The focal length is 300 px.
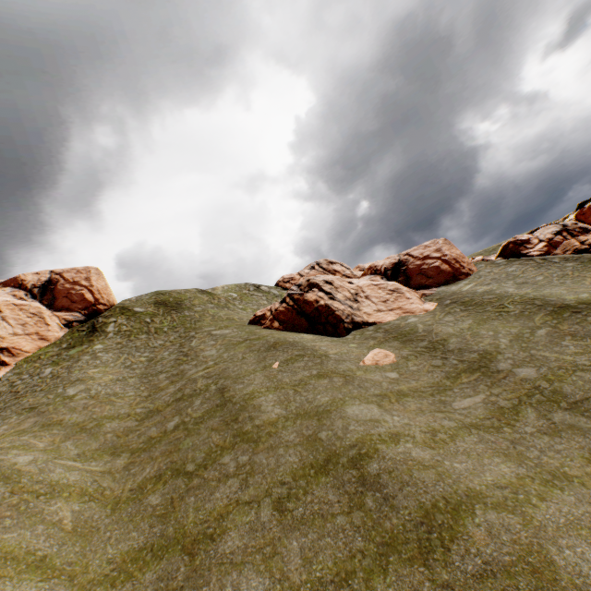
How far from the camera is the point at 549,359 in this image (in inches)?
595

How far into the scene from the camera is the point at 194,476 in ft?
41.4

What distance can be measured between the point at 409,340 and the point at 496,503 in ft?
44.1

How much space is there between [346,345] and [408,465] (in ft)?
43.8

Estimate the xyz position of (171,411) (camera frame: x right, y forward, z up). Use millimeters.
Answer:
(-7677, 18266, -7164)

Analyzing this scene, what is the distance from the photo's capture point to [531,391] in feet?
44.6

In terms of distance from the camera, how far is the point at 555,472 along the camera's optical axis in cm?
988

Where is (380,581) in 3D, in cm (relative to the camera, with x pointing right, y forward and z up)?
(222, 768, -742)

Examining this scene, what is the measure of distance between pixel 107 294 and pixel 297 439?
42113 mm

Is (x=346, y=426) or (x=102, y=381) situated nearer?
(x=346, y=426)

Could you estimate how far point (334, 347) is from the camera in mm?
23000

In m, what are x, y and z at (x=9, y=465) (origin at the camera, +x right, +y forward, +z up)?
(-12.63, 13.06, -7.53)

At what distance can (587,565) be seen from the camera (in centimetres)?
701

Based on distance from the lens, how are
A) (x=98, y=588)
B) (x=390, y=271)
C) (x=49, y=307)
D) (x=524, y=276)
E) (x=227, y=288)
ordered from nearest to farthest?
(x=98, y=588) → (x=524, y=276) → (x=390, y=271) → (x=49, y=307) → (x=227, y=288)

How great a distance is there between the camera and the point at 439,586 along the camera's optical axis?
727cm

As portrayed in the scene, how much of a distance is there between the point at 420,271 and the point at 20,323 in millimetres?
46555

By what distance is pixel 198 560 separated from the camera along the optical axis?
921cm

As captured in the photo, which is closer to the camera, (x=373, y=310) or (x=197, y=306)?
(x=373, y=310)

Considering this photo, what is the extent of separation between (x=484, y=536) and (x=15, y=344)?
43.6 metres

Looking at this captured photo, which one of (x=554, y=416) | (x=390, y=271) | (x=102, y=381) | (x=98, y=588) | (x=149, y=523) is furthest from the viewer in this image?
(x=390, y=271)

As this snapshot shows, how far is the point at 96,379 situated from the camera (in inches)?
957

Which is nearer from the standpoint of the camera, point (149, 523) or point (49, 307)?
point (149, 523)

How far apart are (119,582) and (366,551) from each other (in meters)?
7.62
